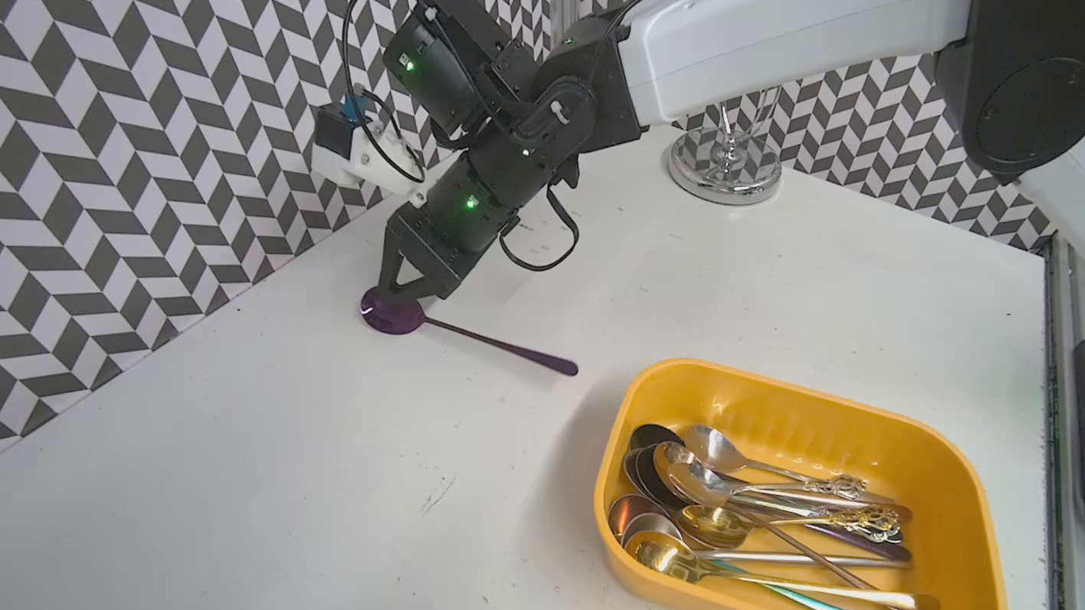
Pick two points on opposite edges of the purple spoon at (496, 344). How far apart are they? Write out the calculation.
Physical span ≈ 21.3 cm
Opposite edges: (361, 304), (577, 369)
Span in pixels = √((577 − 361)² + (369 − 304)²) = 226 px
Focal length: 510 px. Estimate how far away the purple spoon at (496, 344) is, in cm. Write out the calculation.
Depth = focal length × physical span ÷ span in pixels = 510 × 21.3 ÷ 226 = 48.1 cm
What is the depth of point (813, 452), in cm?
40.0
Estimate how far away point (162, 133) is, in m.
0.408
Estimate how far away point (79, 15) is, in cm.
34.4
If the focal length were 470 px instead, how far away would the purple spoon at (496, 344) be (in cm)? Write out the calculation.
Depth = focal length × physical span ÷ span in pixels = 470 × 21.3 ÷ 226 = 44.3 cm
